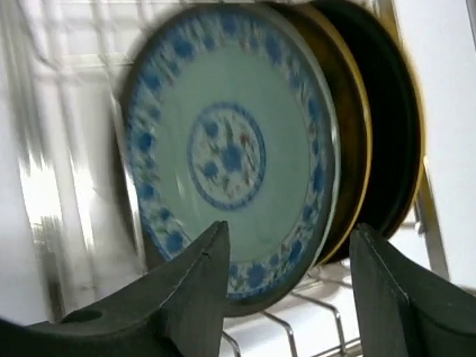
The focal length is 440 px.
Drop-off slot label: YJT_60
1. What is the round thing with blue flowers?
A plate
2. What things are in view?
A floral plate, some darker dishes behind it, a wire rack and two black gripper fingers.
3. Give the along-axis distance from the fingertip plane to the pale blue plate at [228, 157]. [millimetres]
71
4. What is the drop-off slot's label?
YJT_60
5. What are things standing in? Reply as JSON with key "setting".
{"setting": "wire rack"}
